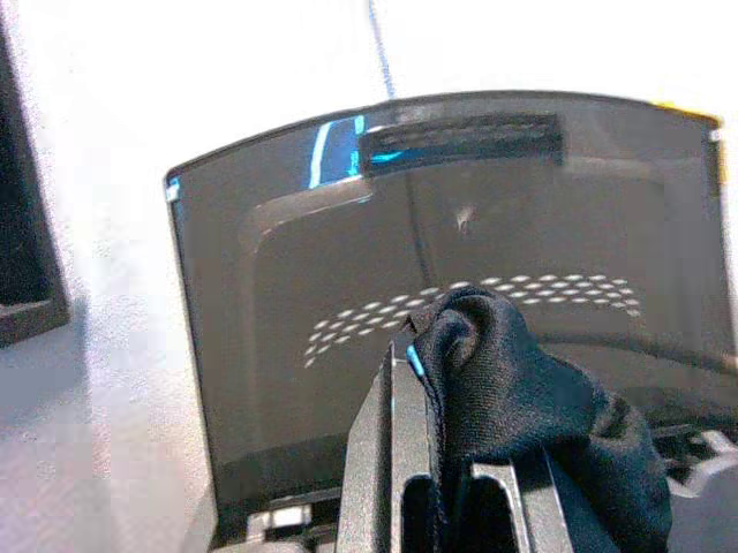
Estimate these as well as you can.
What depth would a depth sensor at the camera report for the spot at <373, 131>?
[A] 32 centimeters
[B] 23 centimeters
Answer: A
Could you estimate how far the spot at <524, 351> is from the camera?
[A] 4 centimeters
[B] 8 centimeters
[C] 18 centimeters
Answer: B
Camera-to-spot at <115, 36> range?
[A] 75 centimeters
[B] 45 centimeters
Answer: B
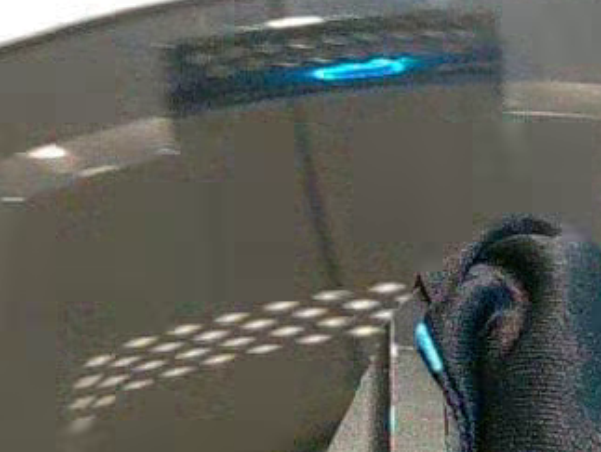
What depth would a depth sensor at the camera report for the spot at <58, 272>?
[A] 31 centimeters
[B] 164 centimeters
[C] 94 centimeters
[D] 55 centimeters
Answer: A
Could you estimate how far the spot at <447, 294> is from the camera?
[A] 15 centimeters
[B] 9 centimeters
[C] 26 centimeters
Answer: B
Camera-to-spot at <300, 289> range?
[A] 33 centimeters
[B] 18 centimeters
[C] 10 centimeters
Answer: A
